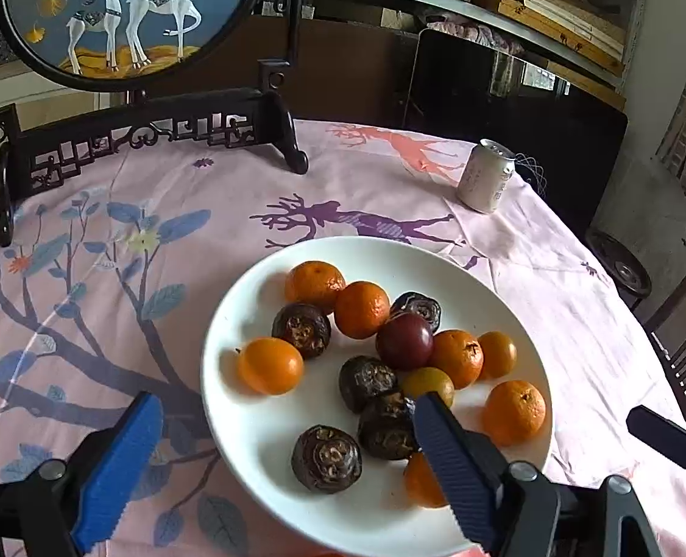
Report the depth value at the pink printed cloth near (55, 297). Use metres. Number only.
0.246
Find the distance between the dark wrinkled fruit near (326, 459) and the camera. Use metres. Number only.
0.184
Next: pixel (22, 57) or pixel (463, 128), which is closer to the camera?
pixel (22, 57)
